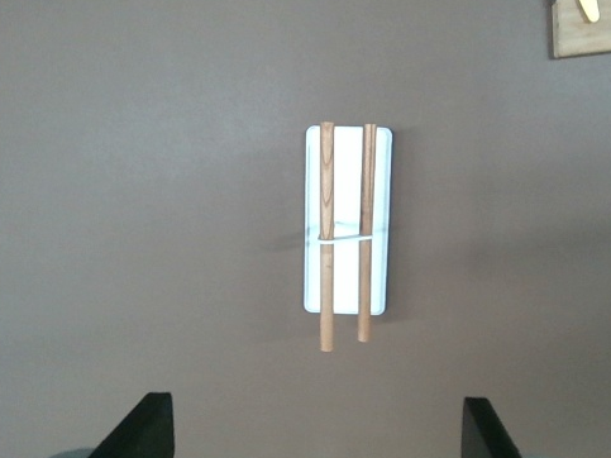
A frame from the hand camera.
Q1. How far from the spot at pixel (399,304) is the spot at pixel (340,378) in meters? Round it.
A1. Approximately 0.13 metres.

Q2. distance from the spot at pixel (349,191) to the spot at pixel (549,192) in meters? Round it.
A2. Approximately 0.25 metres.

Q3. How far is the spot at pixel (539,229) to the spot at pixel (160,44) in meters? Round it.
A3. Approximately 0.53 metres.

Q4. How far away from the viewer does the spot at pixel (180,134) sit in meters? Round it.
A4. Approximately 0.64 metres.

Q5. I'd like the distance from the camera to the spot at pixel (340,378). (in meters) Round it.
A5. Approximately 0.67 metres.

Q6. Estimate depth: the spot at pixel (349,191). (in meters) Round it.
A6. Approximately 0.58 metres.

